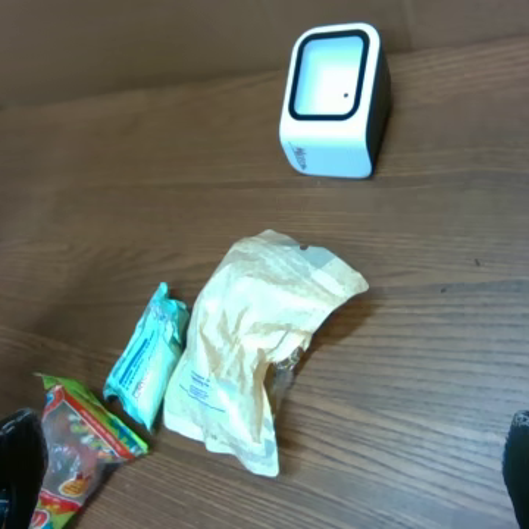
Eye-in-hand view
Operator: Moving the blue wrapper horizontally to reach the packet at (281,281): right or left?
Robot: right
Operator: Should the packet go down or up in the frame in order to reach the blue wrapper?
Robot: down
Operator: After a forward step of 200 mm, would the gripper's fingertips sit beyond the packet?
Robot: No
